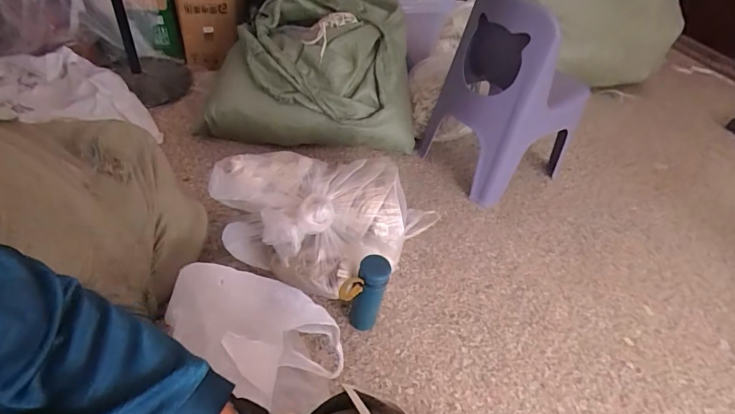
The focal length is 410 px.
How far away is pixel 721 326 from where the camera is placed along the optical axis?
3.552 feet

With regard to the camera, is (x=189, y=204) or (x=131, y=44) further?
(x=131, y=44)

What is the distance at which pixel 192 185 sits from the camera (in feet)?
4.109

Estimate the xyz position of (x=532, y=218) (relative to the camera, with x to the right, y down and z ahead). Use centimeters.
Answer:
(49.5, 3.3, 127.0)

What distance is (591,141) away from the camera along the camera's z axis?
1516 mm

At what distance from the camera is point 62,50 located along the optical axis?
1539 millimetres

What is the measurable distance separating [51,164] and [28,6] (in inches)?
53.16

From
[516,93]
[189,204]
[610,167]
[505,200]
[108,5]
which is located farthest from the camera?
[108,5]

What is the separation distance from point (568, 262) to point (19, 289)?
119.9 cm

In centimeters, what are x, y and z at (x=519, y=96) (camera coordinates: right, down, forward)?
(39.3, -28.8, 109.3)

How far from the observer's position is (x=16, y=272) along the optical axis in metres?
0.262

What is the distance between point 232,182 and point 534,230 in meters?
0.866

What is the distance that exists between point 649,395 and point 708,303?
1.185ft

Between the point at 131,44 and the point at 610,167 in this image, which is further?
the point at 131,44

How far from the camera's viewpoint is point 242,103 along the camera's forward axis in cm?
130.8

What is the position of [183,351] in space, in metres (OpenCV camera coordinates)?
(-0.148, 0.115, 0.319)

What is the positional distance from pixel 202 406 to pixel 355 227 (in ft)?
2.115

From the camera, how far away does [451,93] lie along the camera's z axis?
4.083ft

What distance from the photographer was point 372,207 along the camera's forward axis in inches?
36.21

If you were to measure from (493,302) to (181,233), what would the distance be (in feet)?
2.512

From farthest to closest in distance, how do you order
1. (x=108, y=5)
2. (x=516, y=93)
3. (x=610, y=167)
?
(x=108, y=5) > (x=610, y=167) > (x=516, y=93)

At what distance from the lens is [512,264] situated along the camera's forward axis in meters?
1.149
